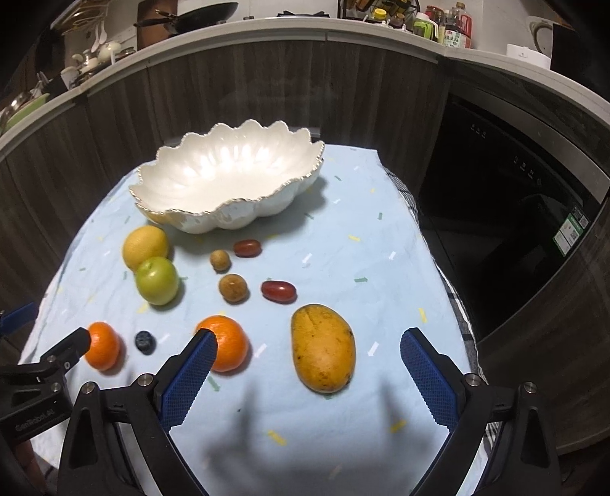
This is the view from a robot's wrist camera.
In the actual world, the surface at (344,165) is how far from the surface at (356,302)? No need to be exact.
About 28 cm

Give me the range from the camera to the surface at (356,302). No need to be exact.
About 22 cm

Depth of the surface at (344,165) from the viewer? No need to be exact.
About 39 cm

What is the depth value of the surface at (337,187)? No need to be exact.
About 35 cm

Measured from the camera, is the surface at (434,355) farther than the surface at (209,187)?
Nope

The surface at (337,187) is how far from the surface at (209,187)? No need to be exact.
About 20 cm

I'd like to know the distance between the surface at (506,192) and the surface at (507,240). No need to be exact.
About 11 cm

